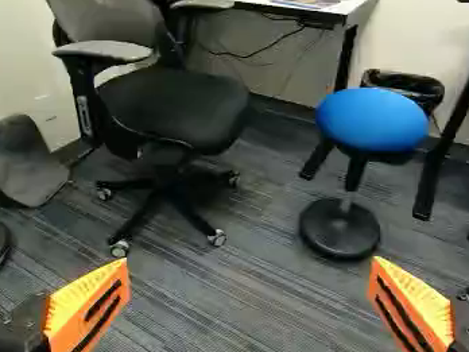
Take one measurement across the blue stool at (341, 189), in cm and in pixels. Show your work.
Actual size ~ 60.1 cm
Opposite edges: (315, 250), (385, 90)
Size in pixels = sqrt((385 - 315)**2 + (250 - 90)**2) = 175 px
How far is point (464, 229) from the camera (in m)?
1.377
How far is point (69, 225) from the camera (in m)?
1.390
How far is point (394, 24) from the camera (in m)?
1.567
